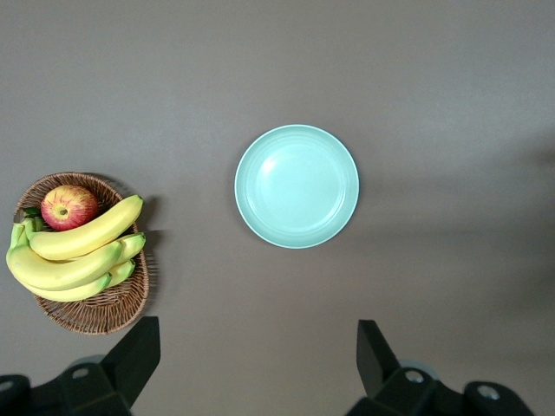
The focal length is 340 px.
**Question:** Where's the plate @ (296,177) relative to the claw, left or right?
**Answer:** right

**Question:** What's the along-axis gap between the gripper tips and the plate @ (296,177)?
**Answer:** 39.8 centimetres

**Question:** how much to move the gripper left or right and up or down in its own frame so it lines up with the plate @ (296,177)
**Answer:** 3.6 centimetres right, 8.4 centimetres up

